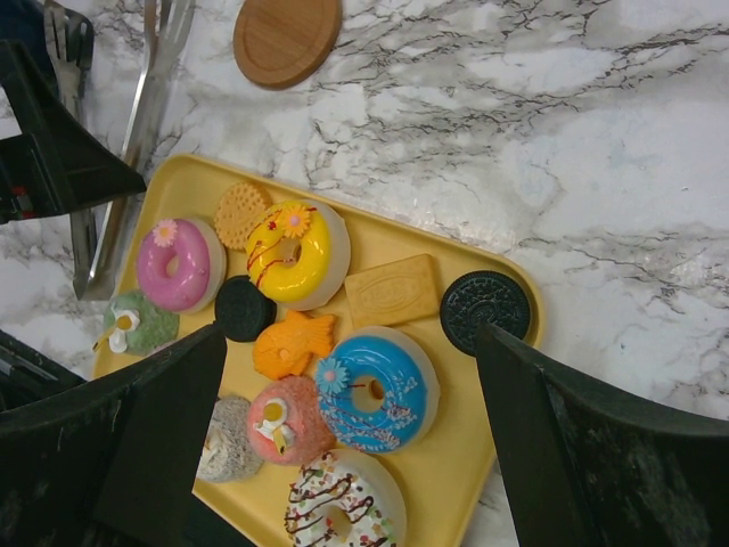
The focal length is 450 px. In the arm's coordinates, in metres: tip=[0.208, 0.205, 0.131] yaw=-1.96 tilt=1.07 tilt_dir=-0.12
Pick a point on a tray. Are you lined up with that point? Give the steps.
Tray: at (441, 472)
Where the gripper would land if lowered vertically: (445, 335)
Offset right in the picture ≈ -0.006 m
Offset up in the picture ≈ -0.075 m
Picture right, in the arm's axes = (cos(yaw), sin(yaw)) = (cos(-1.96), sin(-1.96)) = (-0.379, -0.925)
Picture up, in the arm's axes = (-sin(yaw), cos(yaw)) = (0.925, -0.379)
Move = offset right × picture right + offset up × picture up = -0.006 × (-0.379, -0.925) + (-0.075) × (0.925, -0.379) = (-0.067, 0.034) m
Target = tip + move = (0.208, 0.205) + (-0.067, 0.034) = (0.141, 0.239) m
Length of the move = √((-0.067)² + 0.034²) = 0.075 m
Lined up (within 0.02 m)? 0.075 ≥ 0.02, so no
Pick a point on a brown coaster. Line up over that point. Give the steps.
Brown coaster: at (285, 39)
Where the gripper would land if lowered vertically: (445, 335)
Offset right in the picture ≈ -0.105 m
Offset up in the picture ≈ 0.208 m
Picture right, in the arm's axes = (cos(yaw), sin(yaw)) = (cos(-1.96), sin(-1.96)) = (-0.379, -0.925)
Picture up, in the arm's axes = (-sin(yaw), cos(yaw)) = (0.925, -0.379)
Move = offset right × picture right + offset up × picture up = -0.105 × (-0.379, -0.925) + 0.208 × (0.925, -0.379) = (0.232, 0.018) m
Target = tip + move = (0.208, 0.205) + (0.232, 0.018) = (0.440, 0.223) m
Length of the move = √(0.232² + 0.018²) = 0.233 m
Lined up before the move (within 0.02 m)? 0.233 ≥ 0.02, so no
